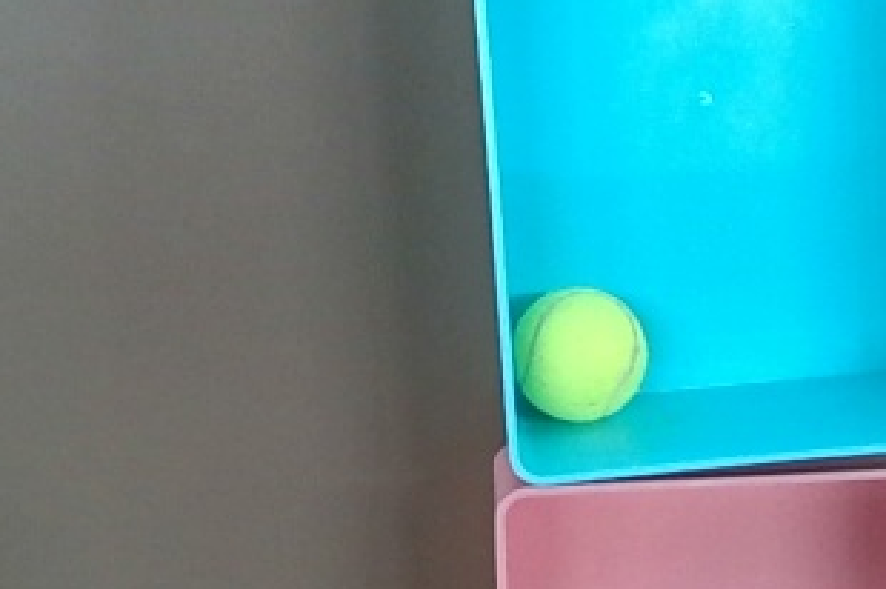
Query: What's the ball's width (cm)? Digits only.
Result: 6.4
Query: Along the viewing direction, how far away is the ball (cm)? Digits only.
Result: 53.2
